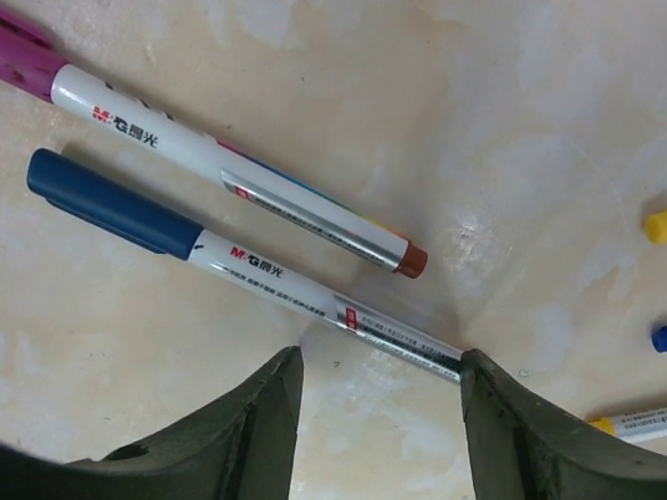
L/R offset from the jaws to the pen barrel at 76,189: Left by 7.6 centimeters
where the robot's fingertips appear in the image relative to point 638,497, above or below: Above
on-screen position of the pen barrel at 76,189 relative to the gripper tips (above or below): Above
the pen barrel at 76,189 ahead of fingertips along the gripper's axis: 1.5 centimeters
